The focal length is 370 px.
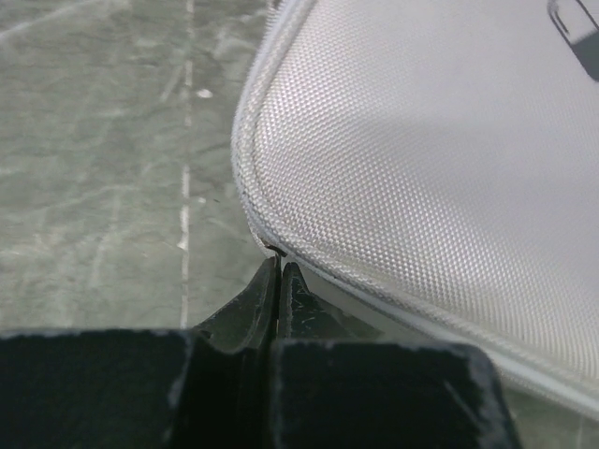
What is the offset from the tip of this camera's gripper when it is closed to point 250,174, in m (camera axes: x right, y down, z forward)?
(-0.009, -0.034, -0.034)

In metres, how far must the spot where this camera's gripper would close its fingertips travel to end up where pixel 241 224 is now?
0.05

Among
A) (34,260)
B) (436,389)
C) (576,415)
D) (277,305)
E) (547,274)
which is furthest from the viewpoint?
(576,415)

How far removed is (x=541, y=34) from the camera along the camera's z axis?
0.467 feet

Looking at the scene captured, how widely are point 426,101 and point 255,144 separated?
6.2cm

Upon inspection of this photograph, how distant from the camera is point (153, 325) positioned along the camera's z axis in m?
0.17

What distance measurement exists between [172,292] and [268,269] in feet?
0.24

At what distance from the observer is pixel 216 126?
20.0 cm

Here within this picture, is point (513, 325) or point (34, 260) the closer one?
point (513, 325)

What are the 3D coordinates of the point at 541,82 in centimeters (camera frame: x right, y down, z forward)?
(9.3, -5.5, 13.9)

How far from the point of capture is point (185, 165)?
0.19 metres

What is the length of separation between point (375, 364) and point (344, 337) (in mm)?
48

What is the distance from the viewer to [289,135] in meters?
0.12

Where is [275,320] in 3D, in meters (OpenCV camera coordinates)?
(-0.006, 0.023, 0.090)

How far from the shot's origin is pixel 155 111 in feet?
0.64

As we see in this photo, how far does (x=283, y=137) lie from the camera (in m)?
0.12

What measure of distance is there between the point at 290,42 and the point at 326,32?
0.044ft

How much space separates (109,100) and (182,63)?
0.146 ft

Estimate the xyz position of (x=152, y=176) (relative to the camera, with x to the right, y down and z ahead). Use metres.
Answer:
(-0.075, -0.026, 0.188)

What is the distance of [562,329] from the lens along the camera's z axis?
0.391ft

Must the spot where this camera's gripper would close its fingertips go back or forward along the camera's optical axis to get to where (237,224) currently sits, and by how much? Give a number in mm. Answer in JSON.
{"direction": "forward", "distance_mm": 42}

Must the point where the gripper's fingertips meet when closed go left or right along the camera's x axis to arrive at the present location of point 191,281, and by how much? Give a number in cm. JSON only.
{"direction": "left", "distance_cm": 4.7}

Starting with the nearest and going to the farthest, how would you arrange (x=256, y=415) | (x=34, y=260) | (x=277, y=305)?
(x=256, y=415) < (x=277, y=305) < (x=34, y=260)

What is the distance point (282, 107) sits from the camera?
4.64 inches

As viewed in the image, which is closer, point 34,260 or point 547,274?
point 547,274

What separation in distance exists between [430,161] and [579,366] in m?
0.08

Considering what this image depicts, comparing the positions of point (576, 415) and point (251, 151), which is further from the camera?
point (576, 415)
